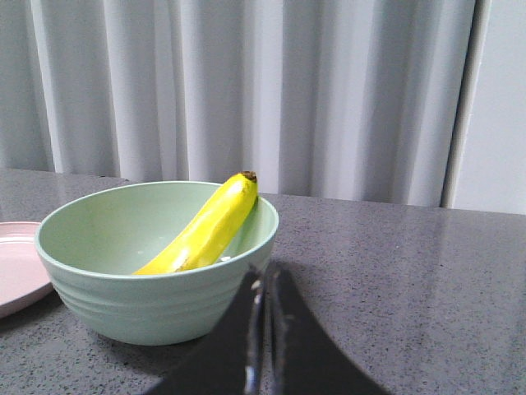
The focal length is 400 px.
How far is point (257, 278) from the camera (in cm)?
10.9
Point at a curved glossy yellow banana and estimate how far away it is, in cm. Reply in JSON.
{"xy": [205, 238], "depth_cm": 36.8}
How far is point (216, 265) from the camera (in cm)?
26.9
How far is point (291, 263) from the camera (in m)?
0.466
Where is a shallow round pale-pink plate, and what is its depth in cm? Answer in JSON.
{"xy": [25, 280], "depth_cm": 40.6}
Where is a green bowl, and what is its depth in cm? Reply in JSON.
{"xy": [101, 236], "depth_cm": 39.5}
